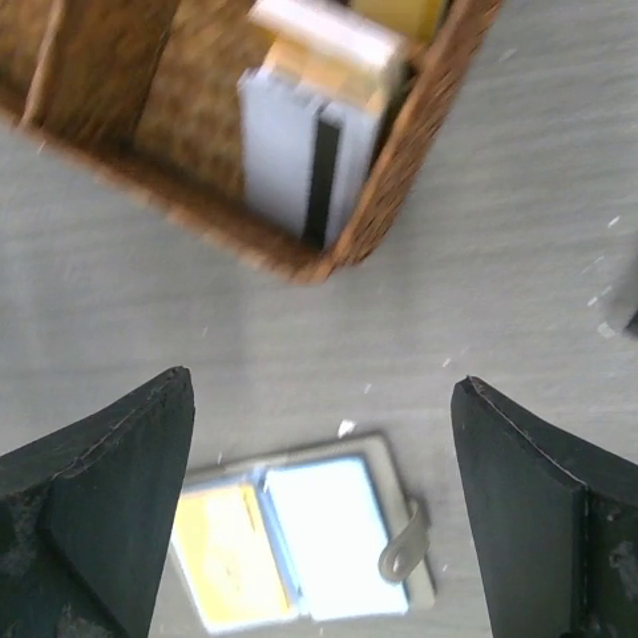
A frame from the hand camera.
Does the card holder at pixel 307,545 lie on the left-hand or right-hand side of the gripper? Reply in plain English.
My answer: left.

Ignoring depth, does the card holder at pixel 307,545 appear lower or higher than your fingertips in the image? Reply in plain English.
In the image, the card holder at pixel 307,545 appears lower than the fingertips.

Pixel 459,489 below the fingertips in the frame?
Yes.

